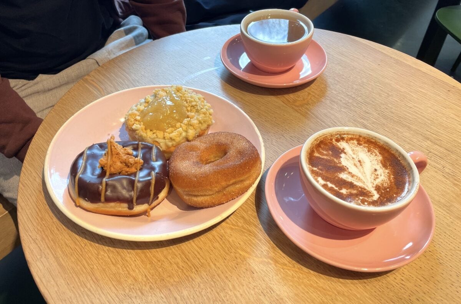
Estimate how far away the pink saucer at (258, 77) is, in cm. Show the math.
Opposite edges: (220, 57), (326, 65)
Physical size ~ 15.8 cm
Size in the image = sqrt((326 - 220)**2 + (65 - 57)**2) = 106 px
Focal length ~ 360 px
Depth = focal length * physical size / size in the image = 360 * 15.8 / 106 = 53.7 cm
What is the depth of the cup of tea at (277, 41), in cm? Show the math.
Opposite edges: (240, 34), (313, 34)
Physical size ~ 10.3 cm
Size in the image = 313 - 240 = 73 px
Depth = focal length * physical size / size in the image = 360 * 10.3 / 73 = 50.8 cm
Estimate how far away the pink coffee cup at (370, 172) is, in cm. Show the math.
Opposite edges: (299, 165), (427, 165)
Physical size ~ 10.6 cm
Size in the image = 427 - 299 = 128 px
Depth = focal length * physical size / size in the image = 360 * 10.6 / 128 = 29.8 cm
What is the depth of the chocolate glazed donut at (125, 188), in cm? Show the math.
Opposite edges: (67, 183), (170, 184)
Physical size ~ 9.5 cm
Size in the image = sqrt((170 - 67)**2 + (184 - 183)**2) = 103 px
Depth = focal length * physical size / size in the image = 360 * 9.5 / 103 = 33.2 cm
